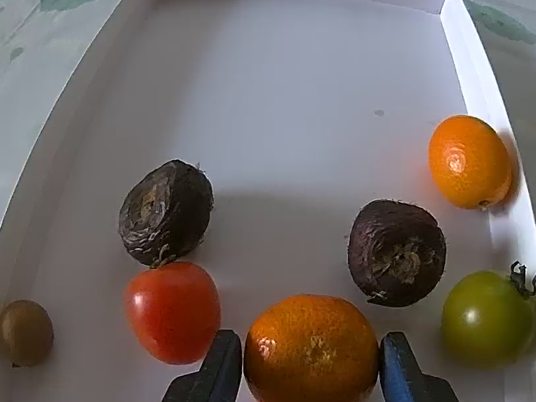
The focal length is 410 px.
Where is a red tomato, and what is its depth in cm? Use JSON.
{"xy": [172, 305], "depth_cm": 11.9}
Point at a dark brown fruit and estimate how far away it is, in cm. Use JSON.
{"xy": [165, 216], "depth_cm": 12.9}
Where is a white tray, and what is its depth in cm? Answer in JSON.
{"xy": [307, 82], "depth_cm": 20.5}
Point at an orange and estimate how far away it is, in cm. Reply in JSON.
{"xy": [311, 353], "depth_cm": 10.9}
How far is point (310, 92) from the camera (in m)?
0.20
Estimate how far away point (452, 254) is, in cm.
16.7
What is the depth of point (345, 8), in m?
0.24
